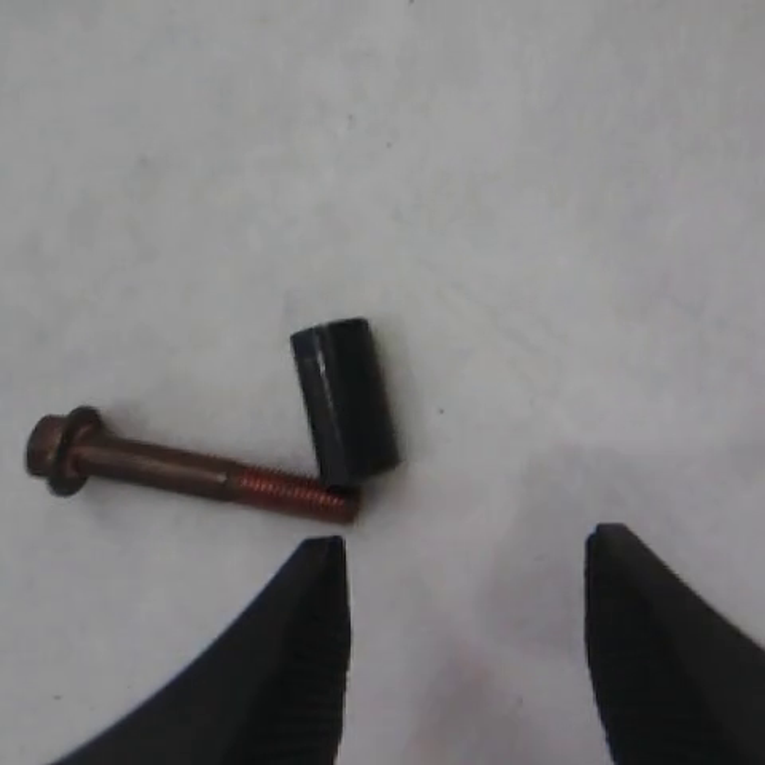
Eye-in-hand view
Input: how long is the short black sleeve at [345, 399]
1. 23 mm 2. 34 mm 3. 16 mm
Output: 2.
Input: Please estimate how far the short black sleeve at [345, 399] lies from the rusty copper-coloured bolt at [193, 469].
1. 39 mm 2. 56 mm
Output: 1.
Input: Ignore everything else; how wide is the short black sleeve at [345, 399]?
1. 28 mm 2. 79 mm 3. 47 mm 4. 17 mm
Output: 4.
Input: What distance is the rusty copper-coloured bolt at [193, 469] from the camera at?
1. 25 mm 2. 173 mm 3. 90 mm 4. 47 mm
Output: 2.
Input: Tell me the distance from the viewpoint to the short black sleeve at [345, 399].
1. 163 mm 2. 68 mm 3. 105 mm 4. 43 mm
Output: 1.
